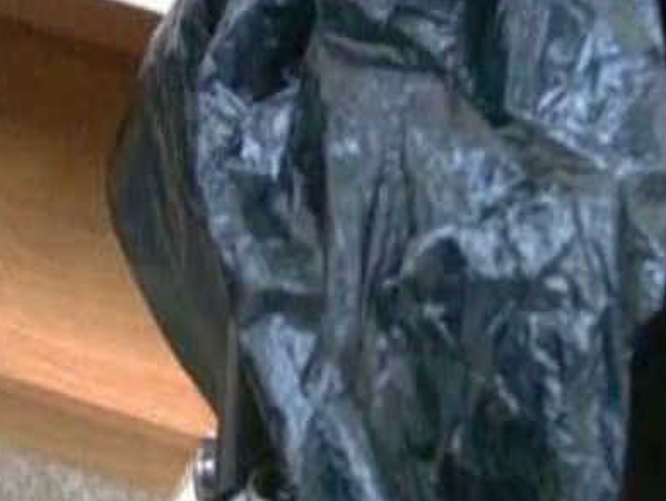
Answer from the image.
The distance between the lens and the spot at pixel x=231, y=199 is 11.1 cm.
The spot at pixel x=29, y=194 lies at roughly 61.3 cm from the camera.
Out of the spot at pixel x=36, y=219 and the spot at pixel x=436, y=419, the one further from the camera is the spot at pixel x=36, y=219.
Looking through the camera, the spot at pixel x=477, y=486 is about 9.3 cm away.
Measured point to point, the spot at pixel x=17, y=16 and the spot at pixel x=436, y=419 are 74.0 cm apart.
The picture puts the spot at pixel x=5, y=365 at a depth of 51.6 cm.
